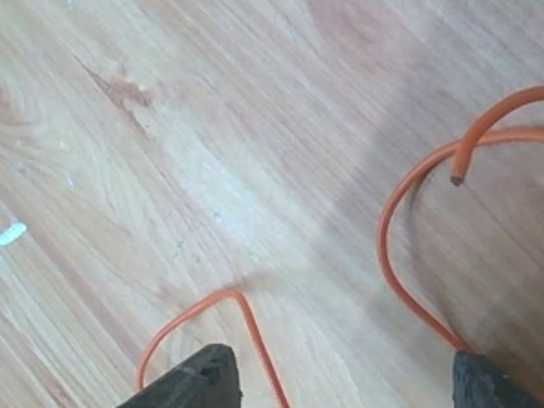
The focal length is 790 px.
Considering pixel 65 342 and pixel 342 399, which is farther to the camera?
pixel 65 342

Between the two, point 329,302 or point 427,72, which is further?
point 329,302

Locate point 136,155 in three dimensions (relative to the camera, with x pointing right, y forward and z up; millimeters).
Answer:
(-33, 204, 12)

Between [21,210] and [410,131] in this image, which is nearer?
[410,131]

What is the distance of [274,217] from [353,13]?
0.051m

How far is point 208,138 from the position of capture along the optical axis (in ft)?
0.594

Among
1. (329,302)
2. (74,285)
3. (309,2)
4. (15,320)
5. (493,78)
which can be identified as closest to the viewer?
(493,78)

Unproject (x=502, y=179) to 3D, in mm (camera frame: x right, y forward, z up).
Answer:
(39, 128, 4)

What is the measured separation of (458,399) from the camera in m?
0.145

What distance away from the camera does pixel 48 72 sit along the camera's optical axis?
0.220 metres

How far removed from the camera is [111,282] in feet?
0.773

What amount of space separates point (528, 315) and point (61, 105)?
0.463 feet

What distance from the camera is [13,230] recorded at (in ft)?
0.888

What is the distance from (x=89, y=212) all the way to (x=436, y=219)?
0.121 m

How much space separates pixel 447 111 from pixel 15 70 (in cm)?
14.2

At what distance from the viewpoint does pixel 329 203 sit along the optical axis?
160mm

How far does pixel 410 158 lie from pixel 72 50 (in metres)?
0.104

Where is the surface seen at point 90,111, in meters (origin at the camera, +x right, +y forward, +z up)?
(-0.045, 0.212, 0.023)

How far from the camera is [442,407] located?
0.509ft

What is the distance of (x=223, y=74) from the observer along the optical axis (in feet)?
0.559

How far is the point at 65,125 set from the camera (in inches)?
8.80

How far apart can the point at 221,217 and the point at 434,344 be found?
6.1 cm

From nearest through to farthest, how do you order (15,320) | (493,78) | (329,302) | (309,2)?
1. (493,78)
2. (309,2)
3. (329,302)
4. (15,320)
